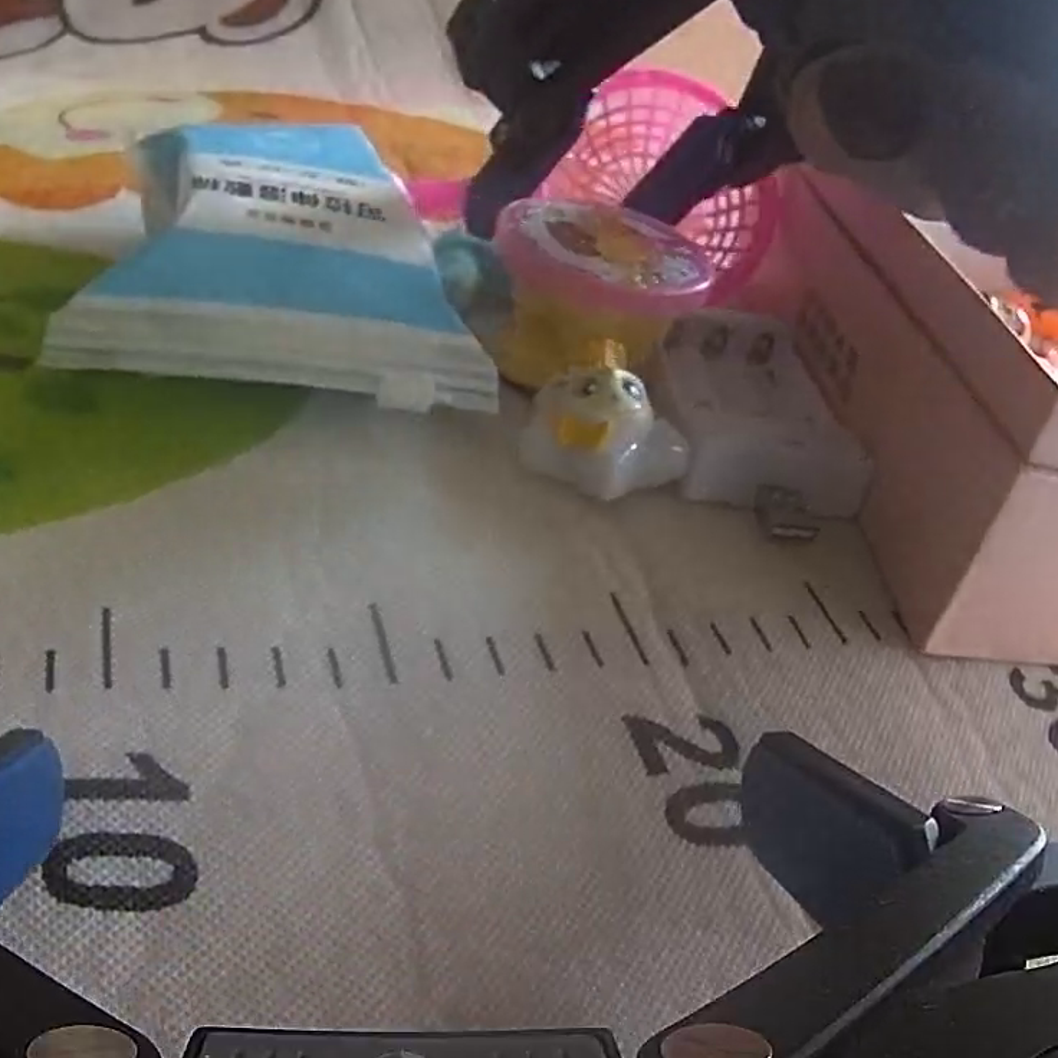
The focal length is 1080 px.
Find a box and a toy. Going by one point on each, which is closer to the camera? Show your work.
Box: at (1037, 525), depth ~ 19.3 cm
Toy: at (597, 434), depth ~ 23.4 cm
Compare the depths: 19.3 < 23.4
Closer: box
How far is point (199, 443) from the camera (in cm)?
24.0
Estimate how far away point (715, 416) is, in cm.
25.2
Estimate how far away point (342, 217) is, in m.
0.254
